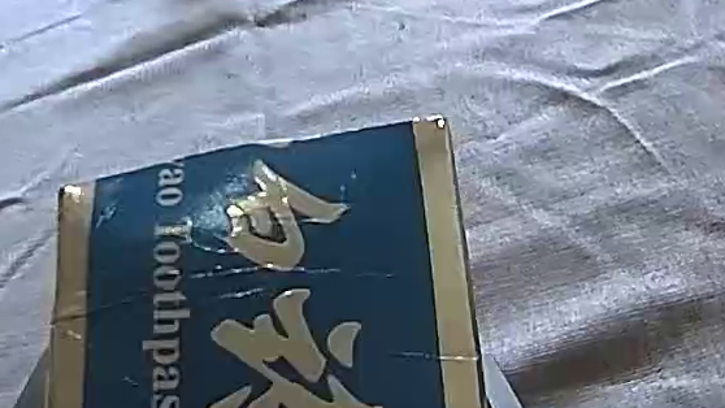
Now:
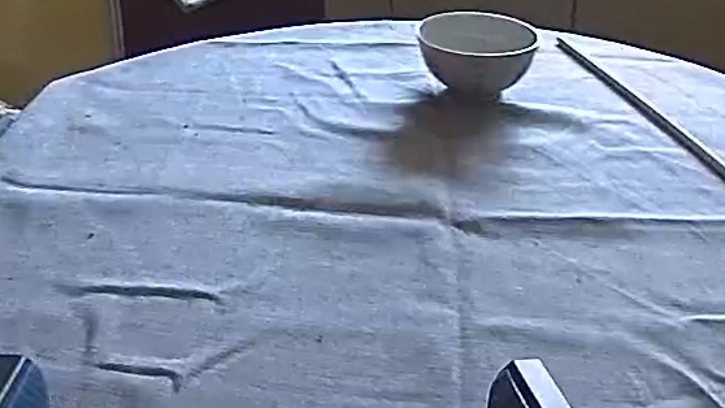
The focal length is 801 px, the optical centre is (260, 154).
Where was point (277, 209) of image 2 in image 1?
[79, 87]
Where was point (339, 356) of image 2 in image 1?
hidden
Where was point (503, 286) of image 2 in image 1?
[314, 66]
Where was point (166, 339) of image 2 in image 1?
out of view
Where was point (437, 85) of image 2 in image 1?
out of view
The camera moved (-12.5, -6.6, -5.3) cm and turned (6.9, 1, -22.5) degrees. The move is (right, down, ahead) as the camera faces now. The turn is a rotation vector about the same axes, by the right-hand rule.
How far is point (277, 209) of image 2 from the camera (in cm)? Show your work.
Match in image 1: (79, 87)
Lens distortion: small
Corrected for the turn = (79, 87) rotated by (-6.9, -1, 22.5) degrees = (87, 115)
Parallax in x = 87 - 277 = -190 px
Pixels from centre = 87 - 260 = -173 px
Depth = (focal length × move right - pixels from centre × move ahead) / parallax = (801 × (-12.5) - (-173) × (-5.3)) / (-190) = (-10012.5 - 916.9) / (-190) = -10929.4 / (-190) = 57.5 cm
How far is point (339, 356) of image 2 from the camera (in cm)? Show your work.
Match in image 1: hidden, so can't triangulate
Estimated depth ≈ 43.4 cm
